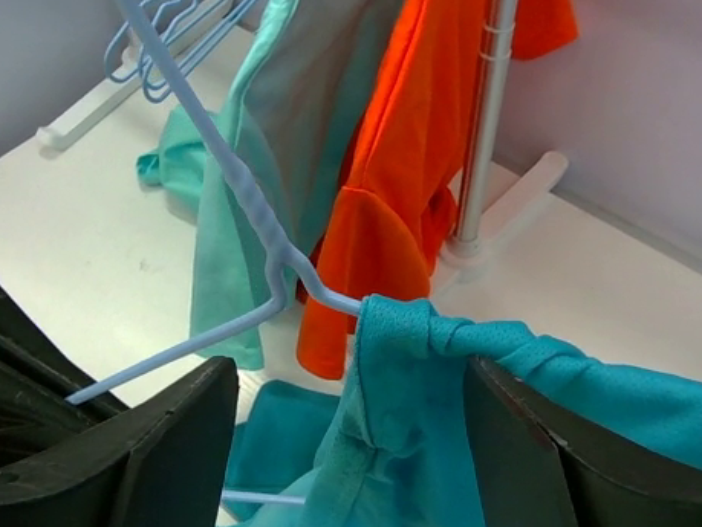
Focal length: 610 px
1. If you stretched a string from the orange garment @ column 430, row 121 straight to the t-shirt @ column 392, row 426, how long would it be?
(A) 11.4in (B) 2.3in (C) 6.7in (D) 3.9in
(A) 11.4in
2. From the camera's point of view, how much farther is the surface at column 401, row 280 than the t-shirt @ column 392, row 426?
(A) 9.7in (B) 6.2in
(A) 9.7in
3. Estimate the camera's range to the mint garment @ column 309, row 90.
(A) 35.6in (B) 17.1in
(B) 17.1in
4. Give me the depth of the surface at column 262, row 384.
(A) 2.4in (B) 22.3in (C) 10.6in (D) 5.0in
(B) 22.3in
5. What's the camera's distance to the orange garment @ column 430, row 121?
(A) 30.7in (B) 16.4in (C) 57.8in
(B) 16.4in
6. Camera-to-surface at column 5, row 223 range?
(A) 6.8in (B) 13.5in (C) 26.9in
(C) 26.9in
